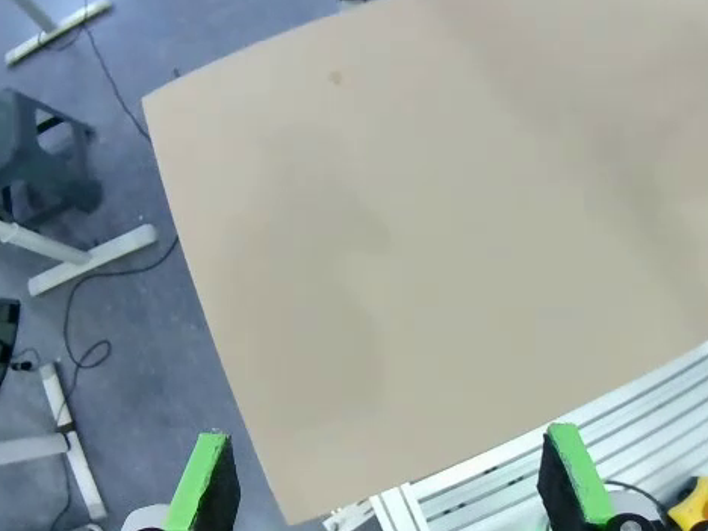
Relative to the camera, the surface at <82, 524> is deeper than the surface at <448, 130> by 797 mm.
The surface at <161, 450> lies at roughly 1504 mm from the camera.
The depth at the surface at <512, 183> is 645 mm.
From the lens, the surface at <394, 49> is about 695 mm away.
From the lens, the surface at <5, 307> is about 1609 mm away.
The distance between the lens and the surface at <681, 59> is 661 mm.
